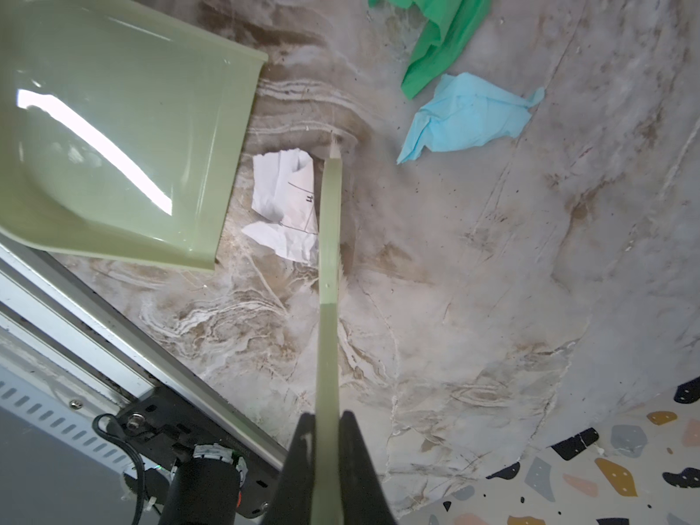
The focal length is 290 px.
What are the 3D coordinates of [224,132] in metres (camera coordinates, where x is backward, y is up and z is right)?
(-0.173, 0.074, -0.077)

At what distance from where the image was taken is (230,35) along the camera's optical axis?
0.506ft

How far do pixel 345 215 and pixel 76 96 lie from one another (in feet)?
0.54

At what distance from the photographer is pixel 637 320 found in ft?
0.98

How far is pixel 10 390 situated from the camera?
0.727 ft

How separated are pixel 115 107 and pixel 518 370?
14.85 inches

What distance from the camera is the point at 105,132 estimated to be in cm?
15.8

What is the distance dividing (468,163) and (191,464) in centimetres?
33.7

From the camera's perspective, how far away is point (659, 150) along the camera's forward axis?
22.7 cm

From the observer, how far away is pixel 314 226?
20.4 centimetres

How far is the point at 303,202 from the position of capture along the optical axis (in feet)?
0.64

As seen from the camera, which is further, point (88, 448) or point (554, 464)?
point (554, 464)

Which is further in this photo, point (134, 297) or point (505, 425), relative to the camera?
point (505, 425)

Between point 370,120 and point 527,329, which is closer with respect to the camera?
point 370,120

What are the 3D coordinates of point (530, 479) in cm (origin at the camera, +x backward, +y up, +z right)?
(-41.9, -27.3, 24.0)

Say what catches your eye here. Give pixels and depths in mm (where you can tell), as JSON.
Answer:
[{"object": "light blue scrap", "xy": [468, 118], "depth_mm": 171}, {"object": "thin pale green brush", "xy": [330, 272]}, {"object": "green scrap", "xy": [437, 45], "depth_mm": 153}, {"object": "white printed paper scrap", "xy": [284, 190], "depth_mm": 191}]

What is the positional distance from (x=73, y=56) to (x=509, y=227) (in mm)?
289

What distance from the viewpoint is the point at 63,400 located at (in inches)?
9.19
